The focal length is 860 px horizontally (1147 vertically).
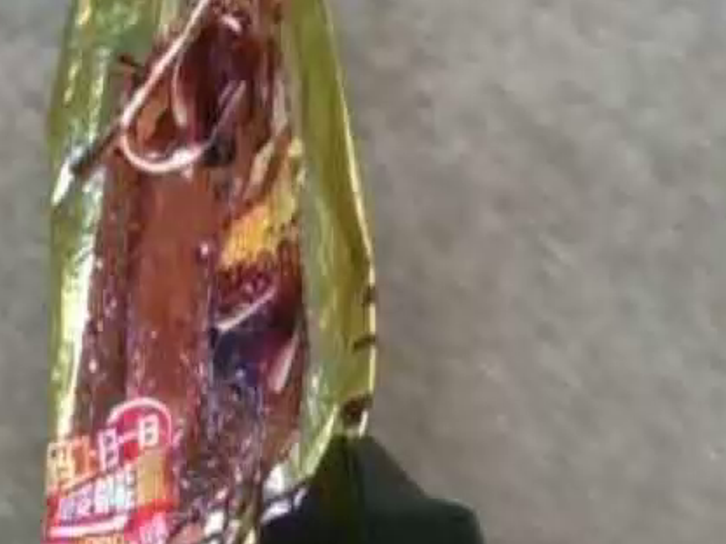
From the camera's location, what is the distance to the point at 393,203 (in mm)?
202

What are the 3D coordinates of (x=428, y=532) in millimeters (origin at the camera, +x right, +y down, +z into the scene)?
(8, 26, 111)

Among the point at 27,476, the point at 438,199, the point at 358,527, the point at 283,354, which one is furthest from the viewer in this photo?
the point at 438,199

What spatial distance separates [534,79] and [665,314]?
2.19 inches

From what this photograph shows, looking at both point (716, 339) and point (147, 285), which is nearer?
point (147, 285)

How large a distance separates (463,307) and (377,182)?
3.1 cm

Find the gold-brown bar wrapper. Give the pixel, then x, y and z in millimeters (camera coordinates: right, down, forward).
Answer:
(206,299), at (-26, 4, 142)

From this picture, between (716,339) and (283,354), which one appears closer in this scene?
(283,354)

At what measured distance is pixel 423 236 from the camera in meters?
0.20

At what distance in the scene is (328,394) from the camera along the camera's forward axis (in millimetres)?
132

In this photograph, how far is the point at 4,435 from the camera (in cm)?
16.9

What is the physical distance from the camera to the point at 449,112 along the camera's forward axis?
0.21 metres

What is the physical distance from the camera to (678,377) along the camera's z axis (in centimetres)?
19.0

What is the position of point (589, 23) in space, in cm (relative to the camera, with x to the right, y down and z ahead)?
(5.7, -4.7, 23.2)

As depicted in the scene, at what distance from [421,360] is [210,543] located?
0.07m

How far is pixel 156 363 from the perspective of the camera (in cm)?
14.2

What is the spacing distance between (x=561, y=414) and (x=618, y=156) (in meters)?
0.06

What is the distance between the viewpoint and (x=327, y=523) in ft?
0.37
